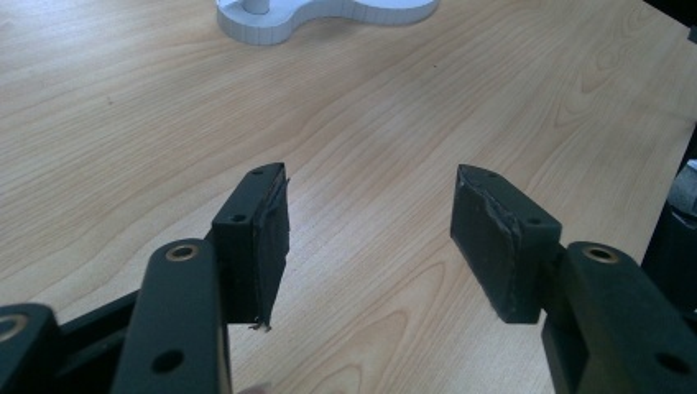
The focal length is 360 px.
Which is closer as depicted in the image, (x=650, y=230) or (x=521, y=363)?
(x=521, y=363)

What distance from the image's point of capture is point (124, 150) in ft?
0.66

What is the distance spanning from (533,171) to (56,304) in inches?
11.68

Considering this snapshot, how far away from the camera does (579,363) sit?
66mm

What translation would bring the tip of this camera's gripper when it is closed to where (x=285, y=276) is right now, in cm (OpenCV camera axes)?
(-3.8, 4.6, 7.8)

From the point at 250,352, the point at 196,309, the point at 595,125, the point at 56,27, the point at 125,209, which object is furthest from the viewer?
the point at 595,125

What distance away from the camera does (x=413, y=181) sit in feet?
0.77

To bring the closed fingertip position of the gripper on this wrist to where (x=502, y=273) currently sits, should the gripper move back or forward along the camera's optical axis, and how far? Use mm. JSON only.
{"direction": "back", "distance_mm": 22}

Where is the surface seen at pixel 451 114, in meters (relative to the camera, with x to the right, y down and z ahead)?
(0.080, -0.065, 0.279)

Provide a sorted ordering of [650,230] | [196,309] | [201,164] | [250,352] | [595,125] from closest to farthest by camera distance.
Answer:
[196,309]
[250,352]
[201,164]
[650,230]
[595,125]

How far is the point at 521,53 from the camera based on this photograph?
1.144 ft

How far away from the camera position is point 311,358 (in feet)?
0.55

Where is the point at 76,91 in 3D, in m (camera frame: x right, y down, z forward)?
(-0.165, -0.065, 0.215)

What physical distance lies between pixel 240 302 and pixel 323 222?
124mm

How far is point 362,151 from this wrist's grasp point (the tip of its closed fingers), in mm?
134

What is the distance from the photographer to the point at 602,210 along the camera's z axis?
0.26 metres

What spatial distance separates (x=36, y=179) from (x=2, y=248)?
0.04m

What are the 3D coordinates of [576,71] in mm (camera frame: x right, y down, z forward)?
(227, -126, 353)

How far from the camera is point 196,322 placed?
58 mm

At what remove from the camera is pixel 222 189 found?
0.20m

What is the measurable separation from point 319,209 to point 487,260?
12.9cm

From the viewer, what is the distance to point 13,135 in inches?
7.56

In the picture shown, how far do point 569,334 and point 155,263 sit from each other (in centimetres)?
8.5

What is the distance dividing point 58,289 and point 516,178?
27.8cm

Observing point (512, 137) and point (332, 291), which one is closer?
point (332, 291)

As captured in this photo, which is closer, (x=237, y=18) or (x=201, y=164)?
(x=201, y=164)

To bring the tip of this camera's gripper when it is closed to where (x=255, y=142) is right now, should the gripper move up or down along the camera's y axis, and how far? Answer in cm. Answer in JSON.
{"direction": "up", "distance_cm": 3.0}
